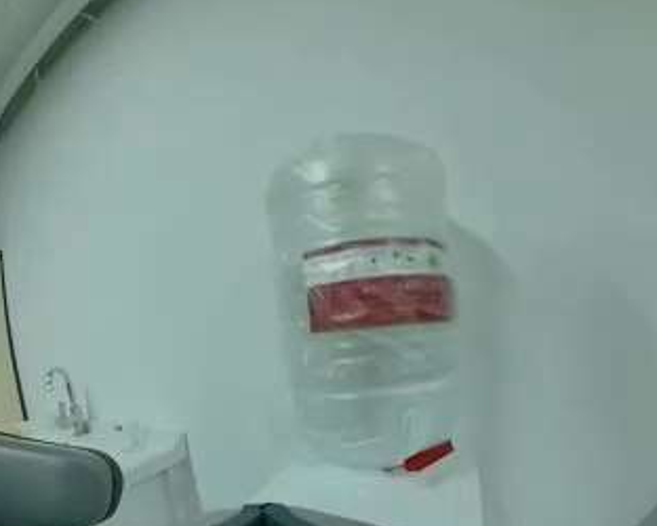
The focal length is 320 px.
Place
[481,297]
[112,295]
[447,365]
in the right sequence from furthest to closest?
[112,295]
[481,297]
[447,365]

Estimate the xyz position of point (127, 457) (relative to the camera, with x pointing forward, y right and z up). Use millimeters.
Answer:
(616, -520, -496)

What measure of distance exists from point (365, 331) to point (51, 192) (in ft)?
4.842

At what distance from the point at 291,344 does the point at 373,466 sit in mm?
199

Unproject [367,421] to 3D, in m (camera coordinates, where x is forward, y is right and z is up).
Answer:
(0.351, 0.052, -0.185)

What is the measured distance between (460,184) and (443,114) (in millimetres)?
147

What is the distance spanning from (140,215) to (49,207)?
674 millimetres

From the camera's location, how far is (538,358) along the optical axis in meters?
0.512

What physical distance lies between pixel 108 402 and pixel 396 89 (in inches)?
46.91

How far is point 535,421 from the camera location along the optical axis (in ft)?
1.608

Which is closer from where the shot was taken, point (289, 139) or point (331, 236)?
point (331, 236)

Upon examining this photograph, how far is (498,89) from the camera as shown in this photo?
0.604 metres

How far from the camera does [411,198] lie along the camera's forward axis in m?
0.414

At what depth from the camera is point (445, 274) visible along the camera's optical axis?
412 millimetres

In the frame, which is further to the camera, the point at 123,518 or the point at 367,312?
the point at 123,518

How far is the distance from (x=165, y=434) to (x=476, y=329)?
2.694ft

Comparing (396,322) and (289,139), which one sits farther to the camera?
(289,139)

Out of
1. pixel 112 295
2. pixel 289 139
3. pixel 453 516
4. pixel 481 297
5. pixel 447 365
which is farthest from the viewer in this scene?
pixel 112 295

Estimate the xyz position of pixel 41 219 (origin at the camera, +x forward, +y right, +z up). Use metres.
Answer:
(1.098, -1.245, 0.273)

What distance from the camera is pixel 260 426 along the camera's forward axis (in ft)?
2.109

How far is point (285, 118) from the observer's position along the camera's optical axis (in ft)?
2.428

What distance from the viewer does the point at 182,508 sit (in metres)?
0.662

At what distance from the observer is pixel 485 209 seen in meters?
0.581
